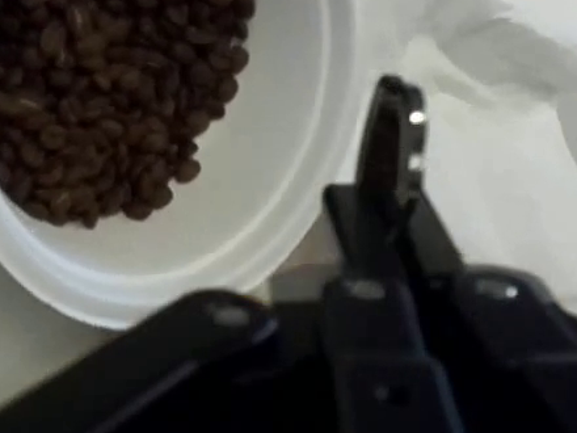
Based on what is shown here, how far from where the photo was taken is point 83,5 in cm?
28.8

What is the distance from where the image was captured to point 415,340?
0.12 meters

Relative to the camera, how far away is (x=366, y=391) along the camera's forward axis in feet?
0.33

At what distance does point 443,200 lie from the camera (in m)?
0.39

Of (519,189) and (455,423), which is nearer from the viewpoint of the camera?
(455,423)

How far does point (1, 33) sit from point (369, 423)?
21.6 centimetres

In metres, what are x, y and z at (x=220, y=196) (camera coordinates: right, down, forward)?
(-0.023, -0.007, 0.323)

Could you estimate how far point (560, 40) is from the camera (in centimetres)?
44.9

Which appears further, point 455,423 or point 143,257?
point 143,257

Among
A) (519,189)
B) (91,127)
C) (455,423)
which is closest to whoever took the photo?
(455,423)

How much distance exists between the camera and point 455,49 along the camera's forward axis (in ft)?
1.42

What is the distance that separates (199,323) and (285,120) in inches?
8.57

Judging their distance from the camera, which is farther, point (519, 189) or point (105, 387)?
point (519, 189)

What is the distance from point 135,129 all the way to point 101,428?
0.22 m

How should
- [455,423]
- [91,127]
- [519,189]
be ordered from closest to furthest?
[455,423]
[91,127]
[519,189]

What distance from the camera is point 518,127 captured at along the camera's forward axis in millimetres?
461

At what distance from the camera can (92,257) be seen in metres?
0.29

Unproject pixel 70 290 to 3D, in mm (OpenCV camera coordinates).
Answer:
(-60, 20, 262)

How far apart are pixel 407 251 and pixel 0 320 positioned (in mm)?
201

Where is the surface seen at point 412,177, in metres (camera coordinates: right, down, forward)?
(0.020, -0.007, 0.162)

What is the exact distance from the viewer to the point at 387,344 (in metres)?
0.12

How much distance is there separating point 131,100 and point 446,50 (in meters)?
0.17

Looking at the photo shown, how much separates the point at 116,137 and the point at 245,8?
6.6 centimetres
